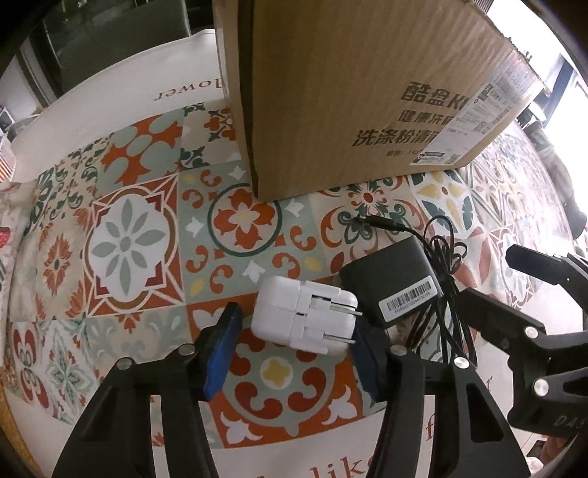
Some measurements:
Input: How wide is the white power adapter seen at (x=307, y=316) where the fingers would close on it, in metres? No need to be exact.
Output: 0.03
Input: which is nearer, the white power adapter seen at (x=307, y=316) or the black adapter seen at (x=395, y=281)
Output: white power adapter
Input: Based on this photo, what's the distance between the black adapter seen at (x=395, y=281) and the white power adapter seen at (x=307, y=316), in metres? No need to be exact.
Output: 0.06
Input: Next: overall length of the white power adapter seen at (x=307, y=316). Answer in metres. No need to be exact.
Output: 0.04
